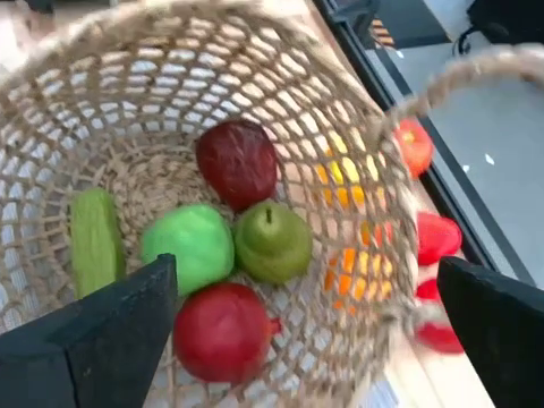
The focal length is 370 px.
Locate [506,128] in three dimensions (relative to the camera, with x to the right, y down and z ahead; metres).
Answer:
(1.212, -0.390, 1.861)

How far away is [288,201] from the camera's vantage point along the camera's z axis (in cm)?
40.6

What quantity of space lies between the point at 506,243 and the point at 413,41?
1.153m

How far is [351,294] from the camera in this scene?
308 millimetres

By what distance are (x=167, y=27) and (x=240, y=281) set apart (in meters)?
0.230

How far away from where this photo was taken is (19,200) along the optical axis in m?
0.341

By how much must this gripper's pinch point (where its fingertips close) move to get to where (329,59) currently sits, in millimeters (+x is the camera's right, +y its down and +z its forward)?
(22, -107, 113)

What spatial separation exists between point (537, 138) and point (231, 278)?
214.2cm

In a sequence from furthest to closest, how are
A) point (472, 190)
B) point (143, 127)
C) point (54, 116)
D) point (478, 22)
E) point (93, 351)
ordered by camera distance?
1. point (478, 22)
2. point (472, 190)
3. point (143, 127)
4. point (54, 116)
5. point (93, 351)

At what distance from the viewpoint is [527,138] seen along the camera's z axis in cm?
186.9

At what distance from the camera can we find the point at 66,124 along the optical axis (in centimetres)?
36.3

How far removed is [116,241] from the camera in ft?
1.085

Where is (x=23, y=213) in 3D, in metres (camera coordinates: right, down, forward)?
(-0.231, 0.009, 0.344)

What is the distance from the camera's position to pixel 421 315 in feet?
0.622

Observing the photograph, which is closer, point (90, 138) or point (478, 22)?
point (90, 138)

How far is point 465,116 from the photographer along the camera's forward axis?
182.1 centimetres

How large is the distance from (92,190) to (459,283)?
0.324 m

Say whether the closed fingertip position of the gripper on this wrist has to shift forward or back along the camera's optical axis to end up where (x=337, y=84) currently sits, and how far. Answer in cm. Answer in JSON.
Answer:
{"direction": "forward", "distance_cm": 13.0}

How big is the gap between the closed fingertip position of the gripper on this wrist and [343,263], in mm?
239

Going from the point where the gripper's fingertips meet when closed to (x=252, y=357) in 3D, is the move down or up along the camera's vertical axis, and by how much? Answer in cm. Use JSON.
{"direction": "down", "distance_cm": 10.1}

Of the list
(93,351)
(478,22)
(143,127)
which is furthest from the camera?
(478,22)

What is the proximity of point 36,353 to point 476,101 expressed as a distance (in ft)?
7.276

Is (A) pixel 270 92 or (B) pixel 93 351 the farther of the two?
(A) pixel 270 92

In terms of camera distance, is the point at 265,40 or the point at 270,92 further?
the point at 270,92

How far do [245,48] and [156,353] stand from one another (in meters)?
0.258

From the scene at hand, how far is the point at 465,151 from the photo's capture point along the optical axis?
171.9 cm

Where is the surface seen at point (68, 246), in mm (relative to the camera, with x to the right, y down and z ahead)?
(-192, 40, 351)
